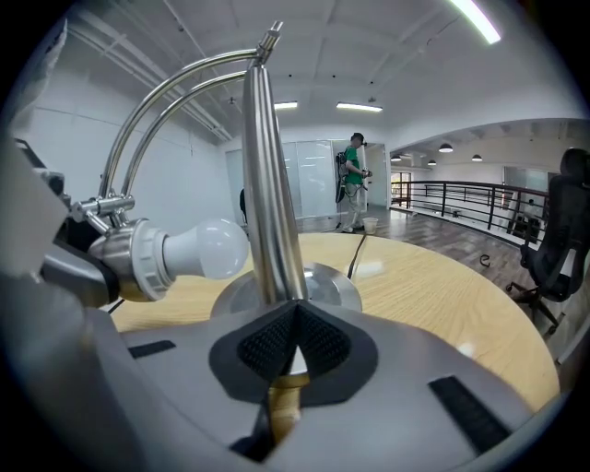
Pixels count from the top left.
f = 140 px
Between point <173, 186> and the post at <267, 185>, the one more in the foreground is the post at <267, 185>.
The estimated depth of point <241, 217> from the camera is four hundred twenty-nine centimetres.
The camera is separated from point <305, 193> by four hundred twenty-three centimetres.
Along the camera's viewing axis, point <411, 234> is two hundred three centimetres out.
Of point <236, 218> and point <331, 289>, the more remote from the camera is point <236, 218>.
